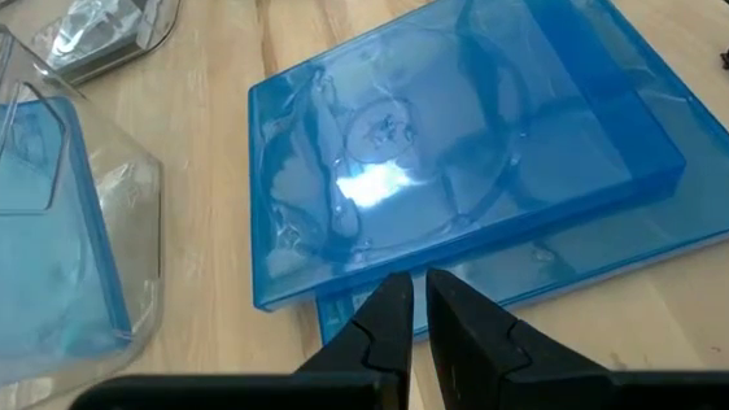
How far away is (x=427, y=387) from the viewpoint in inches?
6.21

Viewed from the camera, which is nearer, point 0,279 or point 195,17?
point 0,279

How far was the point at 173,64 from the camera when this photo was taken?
339mm

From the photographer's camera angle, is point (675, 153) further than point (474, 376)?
Yes

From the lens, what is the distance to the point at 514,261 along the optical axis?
160 mm

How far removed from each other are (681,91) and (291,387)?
19.0cm

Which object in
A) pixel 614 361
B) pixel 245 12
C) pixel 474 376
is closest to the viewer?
pixel 474 376

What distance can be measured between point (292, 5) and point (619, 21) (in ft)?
0.72

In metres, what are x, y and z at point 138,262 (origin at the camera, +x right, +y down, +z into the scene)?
(-0.133, 0.034, 0.250)

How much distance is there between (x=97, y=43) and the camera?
388 mm

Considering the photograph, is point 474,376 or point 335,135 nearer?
point 474,376

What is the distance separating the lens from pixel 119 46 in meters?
0.37

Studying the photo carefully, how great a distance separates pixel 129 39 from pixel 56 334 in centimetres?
27.4

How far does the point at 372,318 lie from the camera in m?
0.08

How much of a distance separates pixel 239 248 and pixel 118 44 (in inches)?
10.38

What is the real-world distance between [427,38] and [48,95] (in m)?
0.20

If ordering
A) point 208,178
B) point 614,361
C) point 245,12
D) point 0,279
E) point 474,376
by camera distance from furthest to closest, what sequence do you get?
point 245,12 → point 208,178 → point 0,279 → point 614,361 → point 474,376

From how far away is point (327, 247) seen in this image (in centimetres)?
17.2

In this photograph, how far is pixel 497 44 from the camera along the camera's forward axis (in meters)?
0.19

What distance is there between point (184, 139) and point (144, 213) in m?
0.06

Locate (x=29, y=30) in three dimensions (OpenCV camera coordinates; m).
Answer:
(-0.391, -0.203, 0.497)

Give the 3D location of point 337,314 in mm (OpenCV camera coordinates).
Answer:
(-11, 46, 177)

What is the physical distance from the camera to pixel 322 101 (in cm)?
21.3
